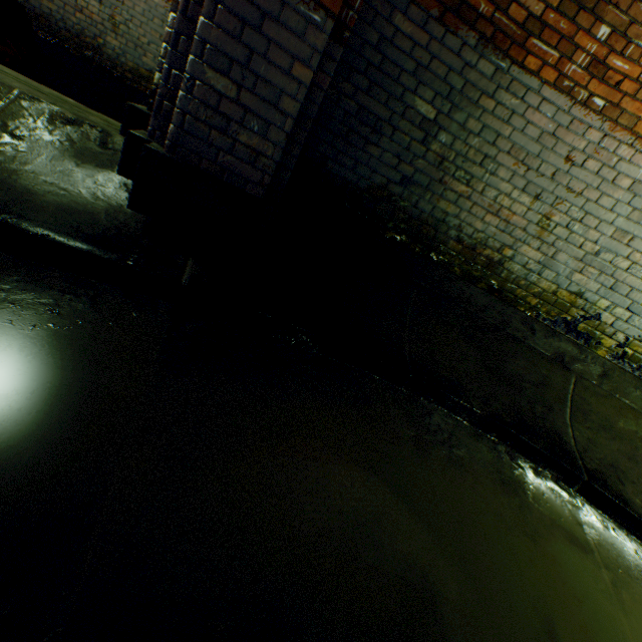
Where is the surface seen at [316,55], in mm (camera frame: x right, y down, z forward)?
(-27, -1589, 1922)

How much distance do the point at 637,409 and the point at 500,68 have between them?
3187 millimetres

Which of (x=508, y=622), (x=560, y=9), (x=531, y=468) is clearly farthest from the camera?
(x=560, y=9)

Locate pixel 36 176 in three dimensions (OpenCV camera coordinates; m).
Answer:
(-1.58, -0.80, 1.78)

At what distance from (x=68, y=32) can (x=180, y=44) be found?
235 inches

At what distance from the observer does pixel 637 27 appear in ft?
8.00

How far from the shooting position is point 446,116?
108 inches

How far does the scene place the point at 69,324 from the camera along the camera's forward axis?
122 centimetres

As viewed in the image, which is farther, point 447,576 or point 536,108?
point 536,108

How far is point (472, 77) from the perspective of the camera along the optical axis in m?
2.64

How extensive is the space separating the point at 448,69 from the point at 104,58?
6.48m

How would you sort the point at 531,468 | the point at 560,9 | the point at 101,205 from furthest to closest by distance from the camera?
the point at 560,9
the point at 531,468
the point at 101,205

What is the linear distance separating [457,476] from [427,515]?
40cm

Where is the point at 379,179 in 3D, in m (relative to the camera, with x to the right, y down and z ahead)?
(0.54, -1.30, 2.94)

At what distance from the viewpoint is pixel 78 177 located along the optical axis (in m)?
1.95

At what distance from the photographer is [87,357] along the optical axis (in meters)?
1.13

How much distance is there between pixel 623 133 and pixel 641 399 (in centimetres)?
230

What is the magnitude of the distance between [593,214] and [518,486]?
8.49ft

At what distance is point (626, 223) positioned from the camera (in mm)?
2834

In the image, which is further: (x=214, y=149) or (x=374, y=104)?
(x=374, y=104)

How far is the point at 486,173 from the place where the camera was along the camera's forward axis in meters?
2.93

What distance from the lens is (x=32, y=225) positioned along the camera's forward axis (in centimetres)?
144
